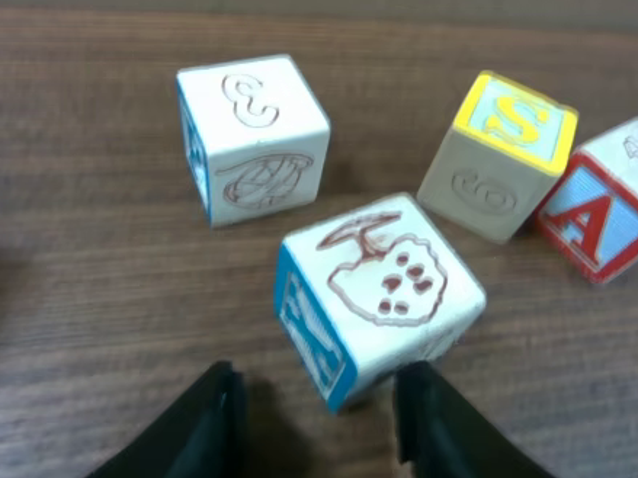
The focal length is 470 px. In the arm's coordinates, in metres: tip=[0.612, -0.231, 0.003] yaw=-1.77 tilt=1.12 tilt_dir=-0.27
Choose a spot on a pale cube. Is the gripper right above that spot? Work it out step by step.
Pale cube: pixel (253, 115)
Where the gripper would land: (321, 387)
Error right in the picture ≈ -0.020 m
Error up in the picture ≈ 0.056 m
Picture right, in the arm's axes = (cos(yaw), sin(yaw)) = (cos(-1.77), sin(-1.77)) = (-0.198, -0.980)
Picture up, in the arm's axes = (-sin(yaw), cos(yaw)) = (0.980, -0.198)
Move = error right * picture right + error up * picture up = -0.020 * (-0.198, -0.980) + 0.056 * (0.980, -0.198) = (0.059, 0.009) m
Goal = tip + move = (0.612, -0.231) + (0.059, 0.009) = (0.671, -0.222) m
Length of the move = sqrt(0.059^2 + 0.009^2) = 0.060 m
Lined up (within 0.02 m)? 0.060 >= 0.02, so no
